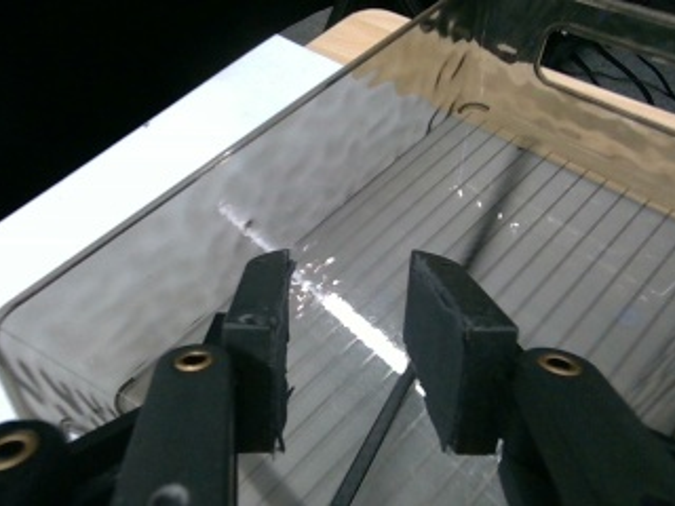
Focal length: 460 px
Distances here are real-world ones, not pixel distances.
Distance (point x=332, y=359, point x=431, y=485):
2.4 inches.
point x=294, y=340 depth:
8.0 inches.
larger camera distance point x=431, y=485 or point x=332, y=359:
Point x=332, y=359.
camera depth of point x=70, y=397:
6.0 inches.
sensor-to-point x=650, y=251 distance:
8.4 inches.
